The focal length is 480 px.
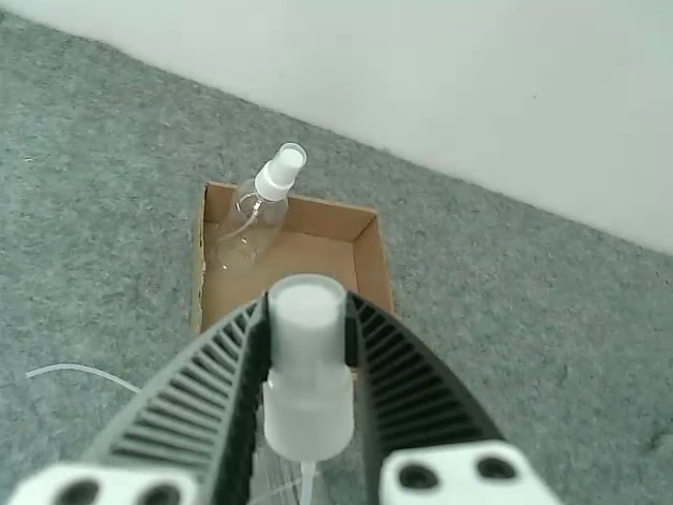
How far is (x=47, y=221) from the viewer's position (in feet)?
1.36

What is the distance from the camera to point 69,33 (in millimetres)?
545

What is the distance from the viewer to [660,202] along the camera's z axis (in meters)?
0.71

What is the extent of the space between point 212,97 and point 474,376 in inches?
16.92

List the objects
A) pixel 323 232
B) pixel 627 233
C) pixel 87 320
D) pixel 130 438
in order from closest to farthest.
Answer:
pixel 130 438
pixel 87 320
pixel 323 232
pixel 627 233

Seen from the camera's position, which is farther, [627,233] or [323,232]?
[627,233]

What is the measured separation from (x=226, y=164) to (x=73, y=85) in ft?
0.56

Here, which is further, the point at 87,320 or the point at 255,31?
the point at 255,31

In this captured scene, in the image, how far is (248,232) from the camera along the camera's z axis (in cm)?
45.4

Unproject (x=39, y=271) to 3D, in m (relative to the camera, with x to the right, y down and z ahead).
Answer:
(-0.238, 0.015, 0.391)

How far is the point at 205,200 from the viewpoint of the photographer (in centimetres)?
46.7

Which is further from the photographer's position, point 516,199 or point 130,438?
point 516,199

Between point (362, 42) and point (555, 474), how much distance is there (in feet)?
1.68

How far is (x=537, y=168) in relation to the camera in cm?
67.6

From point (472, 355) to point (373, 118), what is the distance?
12.60 inches

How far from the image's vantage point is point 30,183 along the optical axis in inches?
16.76

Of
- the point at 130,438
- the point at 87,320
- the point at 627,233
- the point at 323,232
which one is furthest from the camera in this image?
the point at 627,233

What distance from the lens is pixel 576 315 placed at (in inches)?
25.18

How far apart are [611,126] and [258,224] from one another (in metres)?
0.46

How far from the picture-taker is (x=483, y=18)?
1.678ft

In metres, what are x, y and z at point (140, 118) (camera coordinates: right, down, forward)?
(-0.203, -0.139, 0.506)

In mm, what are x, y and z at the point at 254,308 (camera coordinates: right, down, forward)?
(-22, 15, 128)

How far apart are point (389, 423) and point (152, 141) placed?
47.6 cm
